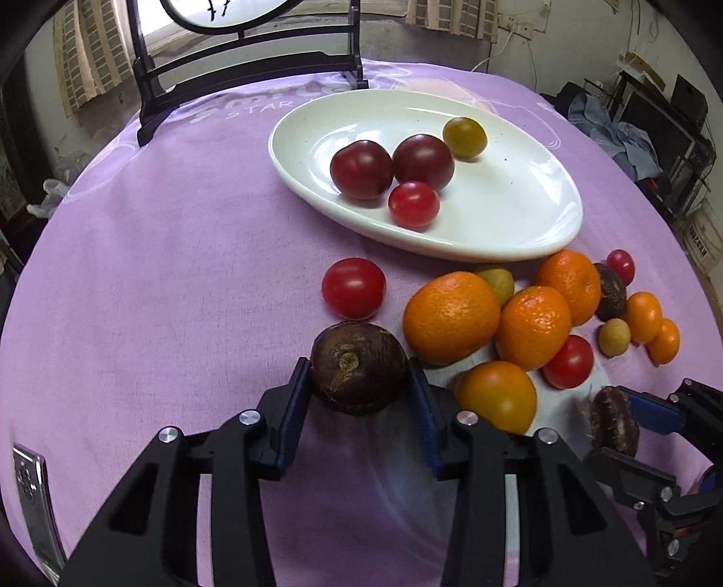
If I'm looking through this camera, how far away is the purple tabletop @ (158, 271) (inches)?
About 6.0 inches.
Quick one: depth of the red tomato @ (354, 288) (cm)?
Depth: 12.4 centimetres.
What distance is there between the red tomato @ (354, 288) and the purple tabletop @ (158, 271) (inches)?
Approximately 5.4 inches.
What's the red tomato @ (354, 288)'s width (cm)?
I'd estimate 3.0 centimetres.
